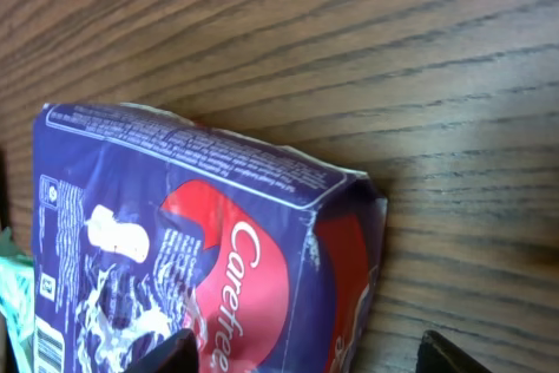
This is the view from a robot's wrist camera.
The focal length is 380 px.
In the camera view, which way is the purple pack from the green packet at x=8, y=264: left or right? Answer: right
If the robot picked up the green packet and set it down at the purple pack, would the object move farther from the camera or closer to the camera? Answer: closer
